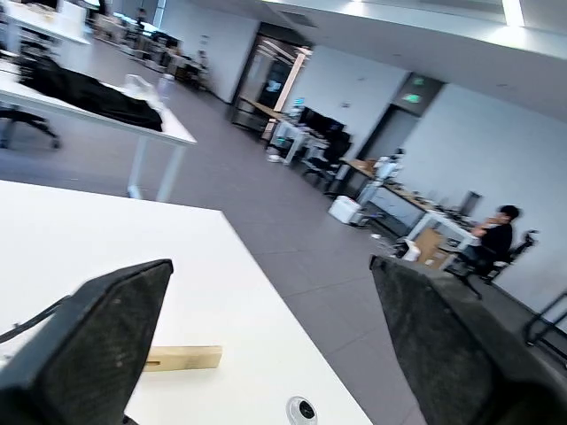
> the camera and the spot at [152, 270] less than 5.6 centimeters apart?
Nope
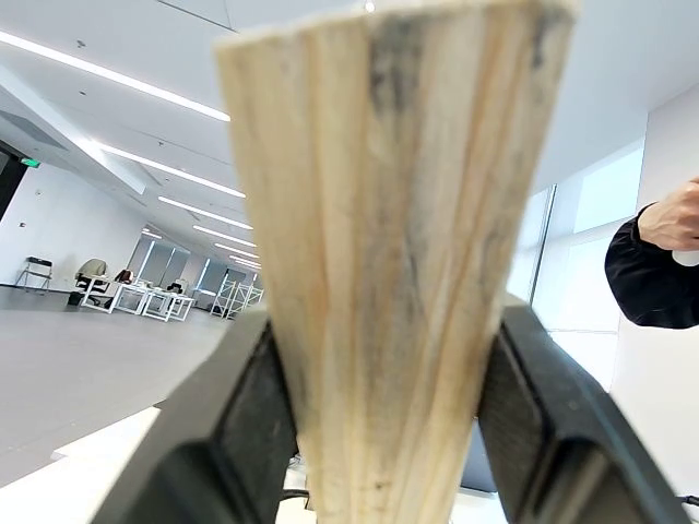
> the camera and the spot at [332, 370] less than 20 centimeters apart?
Yep
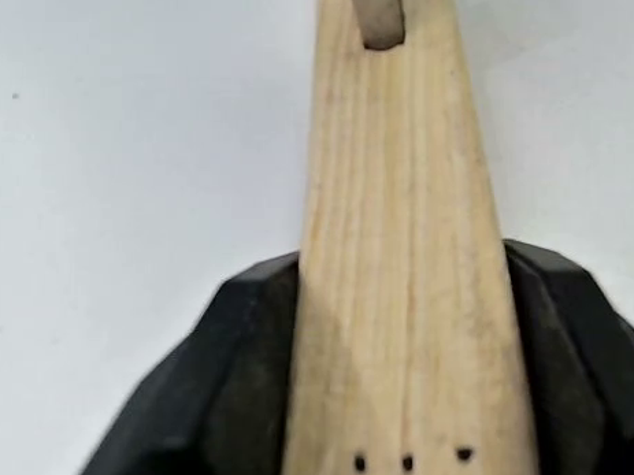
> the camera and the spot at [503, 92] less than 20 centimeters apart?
Yep
